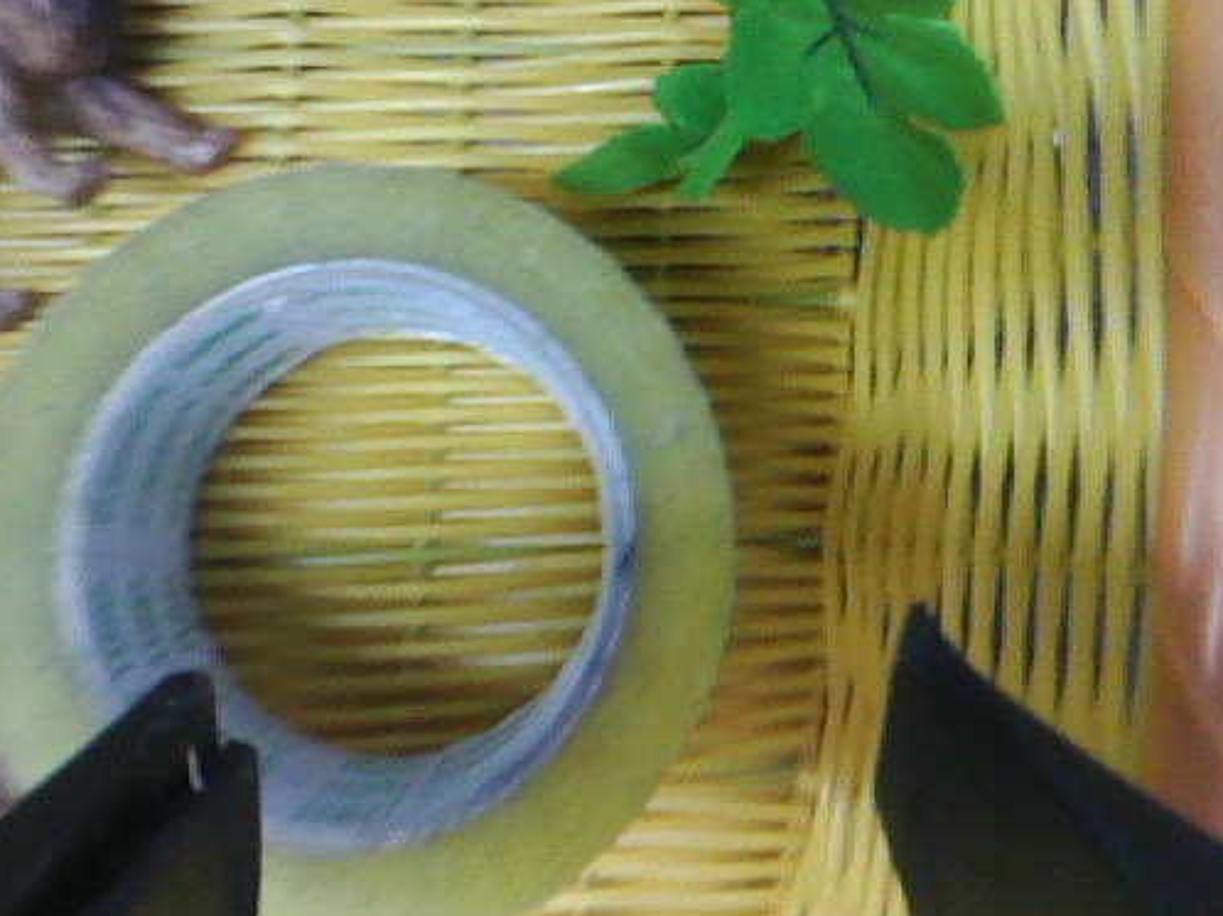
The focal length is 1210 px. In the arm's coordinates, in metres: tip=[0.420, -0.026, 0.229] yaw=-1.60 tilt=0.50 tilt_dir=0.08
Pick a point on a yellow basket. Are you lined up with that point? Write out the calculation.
Yellow basket: pixel (1204, 349)
Spot straight below the gripper: (586, 697)
Error right in the picture ≈ 0.084 m
Error up in the picture ≈ 0.045 m
Picture right, in the arm's axes = (cos(yaw), sin(yaw)) = (cos(-1.60), sin(-1.60)) = (-0.029, -1.000)
Picture up, in the arm's axes = (-sin(yaw), cos(yaw)) = (1.000, -0.029)
Move = error right × picture right + error up × picture up = 0.084 × (-0.029, -1.000) + 0.045 × (1.000, -0.029) = (0.043, -0.085) m
Goal = tip + move = (0.420, -0.026) + (0.043, -0.085) = (0.463, -0.111) m
Length of the move = √(0.043² + (-0.085)²) = 0.095 m
Lined up (within 0.02 m)? 0.095 ≥ 0.02, so no
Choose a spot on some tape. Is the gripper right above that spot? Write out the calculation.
Tape: pixel (681, 521)
Spot straight below the gripper: (586, 697)
Error right in the picture ≈ 0.014 m
Error up in the picture ≈ 0.024 m
Picture right, in the arm's axes = (cos(yaw), sin(yaw)) = (cos(-1.60), sin(-1.60)) = (-0.029, -1.000)
Picture up, in the arm's axes = (-sin(yaw), cos(yaw)) = (1.000, -0.029)
Move = error right × picture right + error up × picture up = 0.014 × (-0.029, -1.000) + 0.024 × (1.000, -0.029) = (0.024, -0.015) m
Goal = tip + move = (0.420, -0.026) + (0.024, -0.015) = (0.444, -0.041) m
Length of the move = √(0.024² + (-0.015)²) = 0.028 m
Lined up (within 0.02 m)? 0.028 ≥ 0.02, so no
